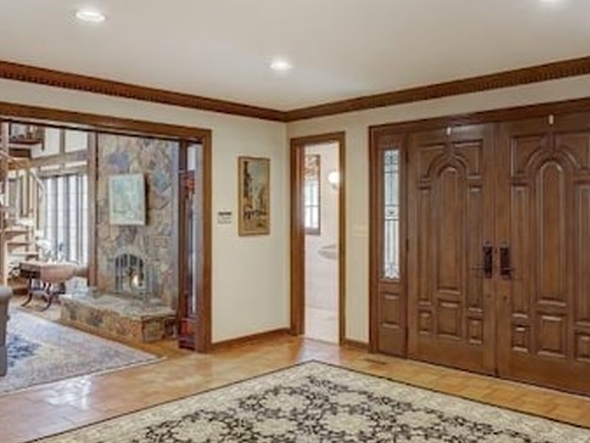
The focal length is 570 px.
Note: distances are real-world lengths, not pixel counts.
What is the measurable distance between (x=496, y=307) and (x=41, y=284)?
309 inches

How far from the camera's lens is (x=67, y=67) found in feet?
15.1

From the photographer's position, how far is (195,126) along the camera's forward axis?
18.7 feet

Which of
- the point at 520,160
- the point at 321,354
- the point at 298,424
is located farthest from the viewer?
the point at 321,354

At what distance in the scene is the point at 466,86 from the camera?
4.65m

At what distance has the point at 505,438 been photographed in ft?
10.8

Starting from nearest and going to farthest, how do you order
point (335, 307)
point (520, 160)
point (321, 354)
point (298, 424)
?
1. point (298, 424)
2. point (520, 160)
3. point (321, 354)
4. point (335, 307)

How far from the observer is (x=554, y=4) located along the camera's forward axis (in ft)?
9.51

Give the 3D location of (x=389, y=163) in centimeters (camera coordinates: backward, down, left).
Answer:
(-541, -56, -92)

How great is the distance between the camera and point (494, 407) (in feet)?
12.6

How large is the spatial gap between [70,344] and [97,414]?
2.56 meters

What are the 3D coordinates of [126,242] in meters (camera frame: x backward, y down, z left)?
(-8.16, 0.29, 2.24)

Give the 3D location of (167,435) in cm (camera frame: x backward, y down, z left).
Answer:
(-362, 130, 76)

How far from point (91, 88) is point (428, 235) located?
3099 millimetres

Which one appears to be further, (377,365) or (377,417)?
(377,365)

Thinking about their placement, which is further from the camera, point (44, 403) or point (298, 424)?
point (44, 403)

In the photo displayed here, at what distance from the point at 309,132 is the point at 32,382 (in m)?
3.43

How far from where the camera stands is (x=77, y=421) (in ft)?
13.1

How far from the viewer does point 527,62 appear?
405 centimetres

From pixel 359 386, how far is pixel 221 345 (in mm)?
1904

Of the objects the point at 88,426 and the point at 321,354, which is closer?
the point at 88,426

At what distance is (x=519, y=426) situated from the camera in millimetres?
3482

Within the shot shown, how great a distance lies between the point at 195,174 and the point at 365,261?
1920 millimetres
